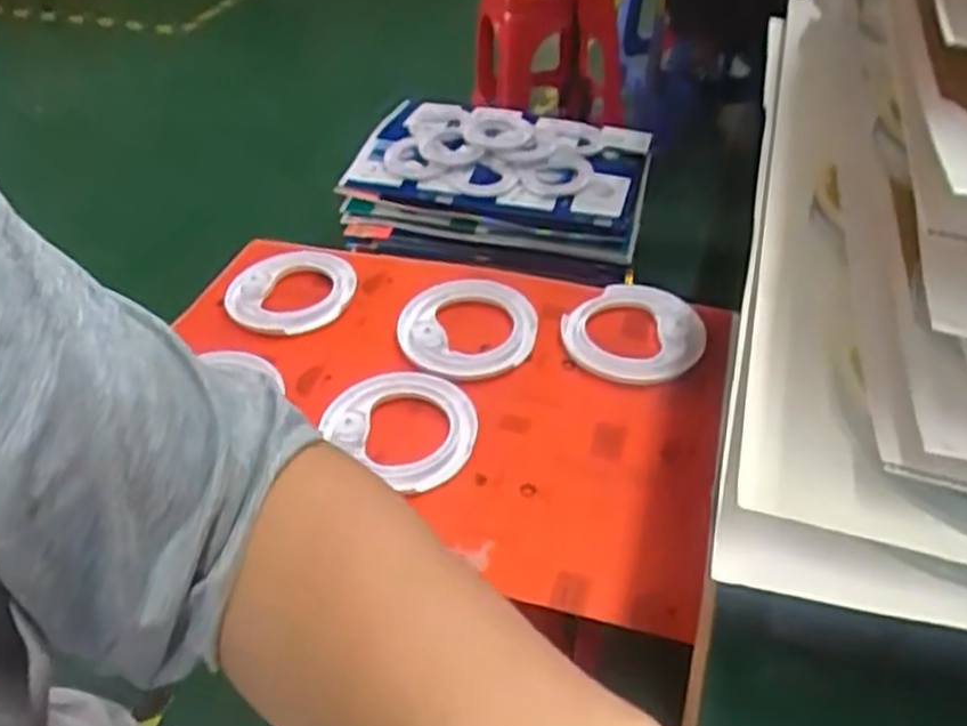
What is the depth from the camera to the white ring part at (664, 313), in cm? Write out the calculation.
Edges: (560, 335), (707, 335)
Real span parallel to the image plane ≈ 14.4 cm
Span in the image = 707 - 560 = 147 px
Focal length ≈ 820 px
Distance = focal length * real span / span in the image = 820 * 14.4 / 147 = 80.3 cm
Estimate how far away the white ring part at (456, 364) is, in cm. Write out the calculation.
Edges: (396, 329), (537, 329)
Real span parallel to the image plane ≈ 14.0 cm
Span in the image = 537 - 396 = 141 px
Distance = focal length * real span / span in the image = 820 * 14.0 / 141 = 81.4 cm
